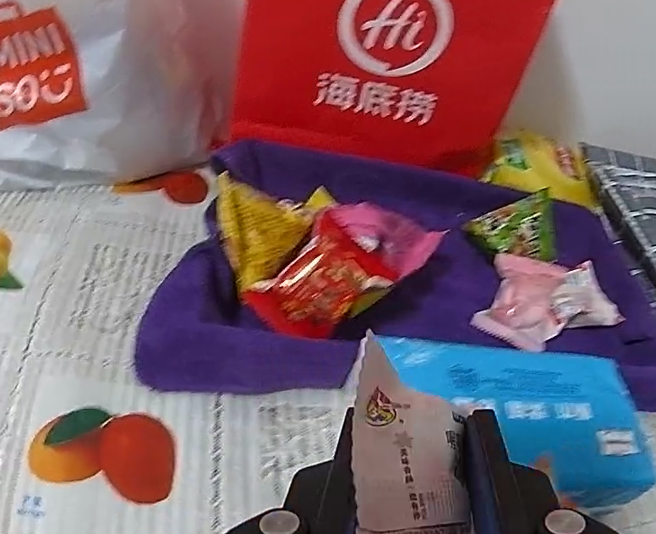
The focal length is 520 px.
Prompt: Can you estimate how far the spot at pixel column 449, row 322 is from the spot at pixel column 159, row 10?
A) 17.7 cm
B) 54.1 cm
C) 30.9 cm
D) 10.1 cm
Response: C

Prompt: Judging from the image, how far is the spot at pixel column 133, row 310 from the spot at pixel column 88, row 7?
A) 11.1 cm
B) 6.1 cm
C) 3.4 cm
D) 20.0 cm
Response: D

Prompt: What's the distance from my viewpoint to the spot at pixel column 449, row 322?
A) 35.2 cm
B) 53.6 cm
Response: A

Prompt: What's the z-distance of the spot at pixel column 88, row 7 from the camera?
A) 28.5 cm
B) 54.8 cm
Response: A

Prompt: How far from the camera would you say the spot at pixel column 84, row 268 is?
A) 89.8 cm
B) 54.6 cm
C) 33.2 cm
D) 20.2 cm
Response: C

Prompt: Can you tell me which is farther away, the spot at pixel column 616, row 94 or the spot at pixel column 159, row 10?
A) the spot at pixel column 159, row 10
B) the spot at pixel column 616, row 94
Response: B

